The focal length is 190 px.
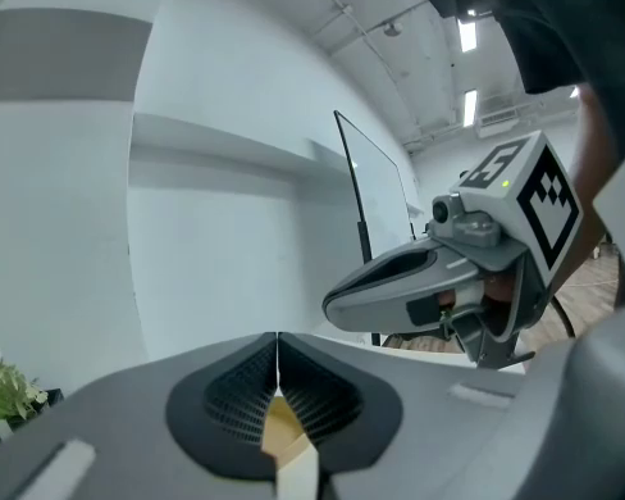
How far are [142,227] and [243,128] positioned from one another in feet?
1.511

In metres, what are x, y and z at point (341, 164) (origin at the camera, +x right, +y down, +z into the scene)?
(0.183, -0.502, 1.098)

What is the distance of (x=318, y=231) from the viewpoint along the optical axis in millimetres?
1074

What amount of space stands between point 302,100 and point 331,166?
0.422 metres

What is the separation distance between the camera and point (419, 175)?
14.654 ft

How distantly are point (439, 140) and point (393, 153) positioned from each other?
2.400 metres

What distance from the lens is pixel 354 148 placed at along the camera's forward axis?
2.963 ft

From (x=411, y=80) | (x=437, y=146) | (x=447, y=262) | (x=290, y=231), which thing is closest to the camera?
(x=447, y=262)

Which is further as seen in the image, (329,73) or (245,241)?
(329,73)

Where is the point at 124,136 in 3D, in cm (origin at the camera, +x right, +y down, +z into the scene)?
(-39.2, -24.5, 25.2)

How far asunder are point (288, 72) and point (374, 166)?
763mm

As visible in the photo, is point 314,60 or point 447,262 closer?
point 447,262

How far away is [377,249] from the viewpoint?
89.0 centimetres

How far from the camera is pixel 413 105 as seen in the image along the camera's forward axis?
282.1cm

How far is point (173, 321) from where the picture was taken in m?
0.458

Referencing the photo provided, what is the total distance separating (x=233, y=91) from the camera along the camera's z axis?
539 mm

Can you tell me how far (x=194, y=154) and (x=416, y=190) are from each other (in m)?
4.481

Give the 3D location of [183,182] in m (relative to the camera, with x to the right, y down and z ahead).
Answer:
(-0.413, -0.220, 0.516)

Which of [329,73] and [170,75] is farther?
[329,73]

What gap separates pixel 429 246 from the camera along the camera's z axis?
156mm

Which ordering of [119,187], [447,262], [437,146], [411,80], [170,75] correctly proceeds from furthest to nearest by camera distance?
[437,146] > [411,80] > [170,75] > [119,187] > [447,262]

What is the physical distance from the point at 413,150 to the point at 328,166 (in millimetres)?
4568

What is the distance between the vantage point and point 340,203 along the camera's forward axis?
4.339 feet
